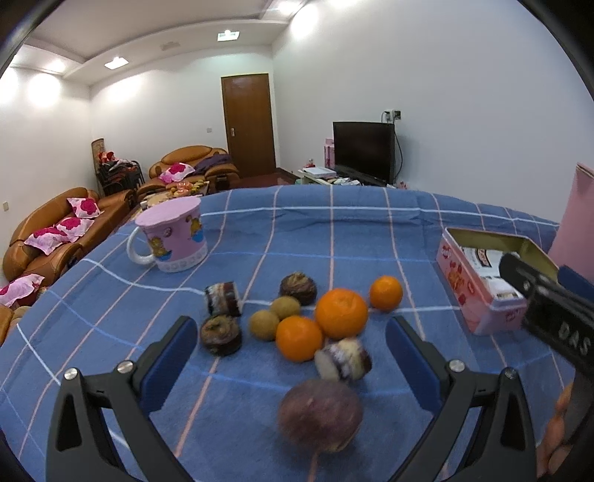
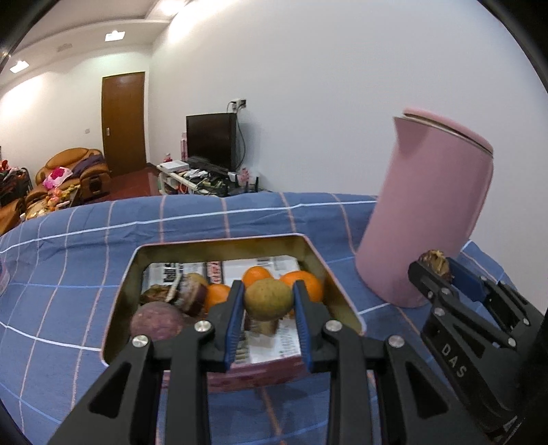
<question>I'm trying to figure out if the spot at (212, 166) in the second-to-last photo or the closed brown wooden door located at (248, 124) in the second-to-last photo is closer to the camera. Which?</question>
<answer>the spot at (212, 166) in the second-to-last photo</answer>
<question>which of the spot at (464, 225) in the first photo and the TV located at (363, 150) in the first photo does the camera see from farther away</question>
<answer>the TV located at (363, 150) in the first photo</answer>
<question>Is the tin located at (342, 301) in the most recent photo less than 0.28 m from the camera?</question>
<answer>yes</answer>
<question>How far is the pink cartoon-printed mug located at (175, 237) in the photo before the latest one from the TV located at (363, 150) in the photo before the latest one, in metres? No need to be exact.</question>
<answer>around 1.7 m</answer>
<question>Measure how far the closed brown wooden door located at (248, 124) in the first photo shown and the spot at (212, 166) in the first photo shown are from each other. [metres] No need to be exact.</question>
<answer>around 1.3 m</answer>
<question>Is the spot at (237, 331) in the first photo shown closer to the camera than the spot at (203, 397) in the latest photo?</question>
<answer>no</answer>
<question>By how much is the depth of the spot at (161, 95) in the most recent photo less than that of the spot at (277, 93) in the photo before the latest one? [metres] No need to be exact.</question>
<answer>1.0 m</answer>
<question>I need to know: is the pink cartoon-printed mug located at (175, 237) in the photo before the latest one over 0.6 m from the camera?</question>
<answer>no</answer>
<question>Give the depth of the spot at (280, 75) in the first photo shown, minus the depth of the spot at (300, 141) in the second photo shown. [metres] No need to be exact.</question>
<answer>1.9 m</answer>
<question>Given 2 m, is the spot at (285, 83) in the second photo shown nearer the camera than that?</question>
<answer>yes</answer>
